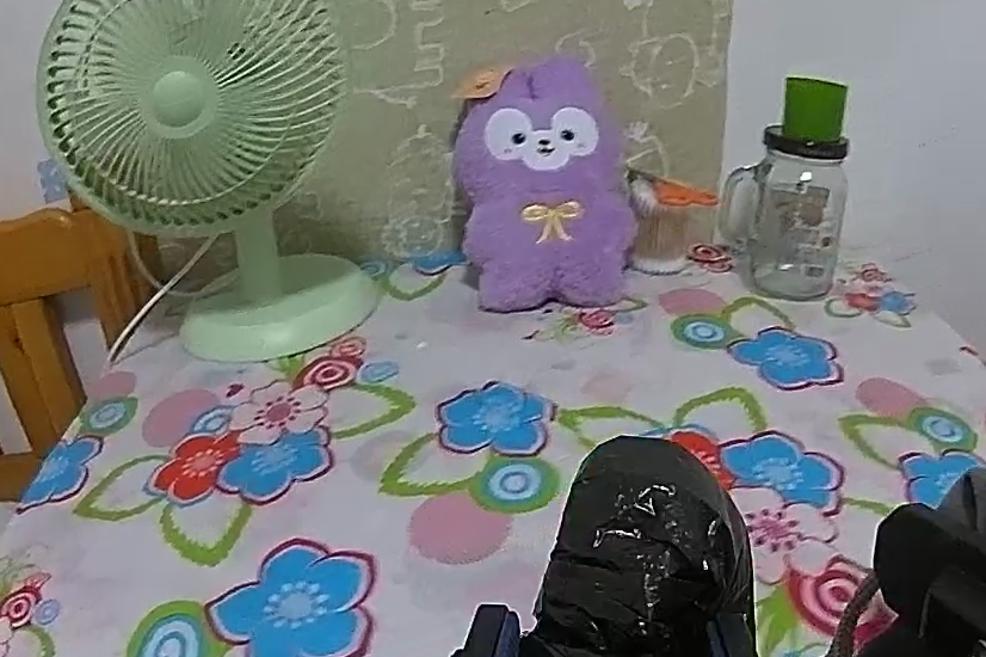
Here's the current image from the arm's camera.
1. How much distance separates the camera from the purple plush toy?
about 55.0 centimetres
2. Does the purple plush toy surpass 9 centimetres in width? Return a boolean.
true
